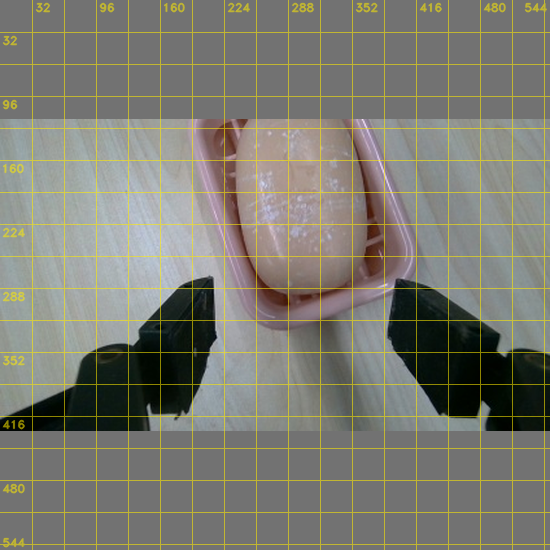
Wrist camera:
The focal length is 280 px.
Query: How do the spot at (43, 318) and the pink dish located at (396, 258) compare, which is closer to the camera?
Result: the pink dish located at (396, 258)
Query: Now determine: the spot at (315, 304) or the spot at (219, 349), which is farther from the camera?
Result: the spot at (219, 349)
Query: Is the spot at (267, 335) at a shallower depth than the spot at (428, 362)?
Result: no
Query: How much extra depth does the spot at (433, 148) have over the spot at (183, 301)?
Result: ~81 mm
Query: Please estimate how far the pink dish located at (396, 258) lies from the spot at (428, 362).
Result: ~64 mm
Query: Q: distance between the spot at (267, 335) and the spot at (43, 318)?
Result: ~135 mm
